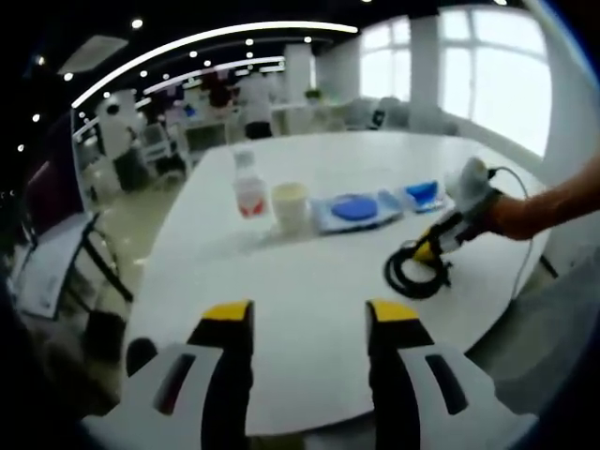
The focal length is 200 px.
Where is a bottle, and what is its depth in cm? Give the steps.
Location: (248, 185)
Opposite edges: (233, 186), (263, 180)
Size in the image = sqrt((263 - 233)**2 + (186 - 180)**2) = 31 px
Real size ~ 5.0 cm
Depth = focal length * real size / size in the image = 200 * 5.0 / 31 = 32.3 cm
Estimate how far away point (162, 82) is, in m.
3.516
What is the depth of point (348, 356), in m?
0.200
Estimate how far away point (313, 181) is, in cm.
57.5
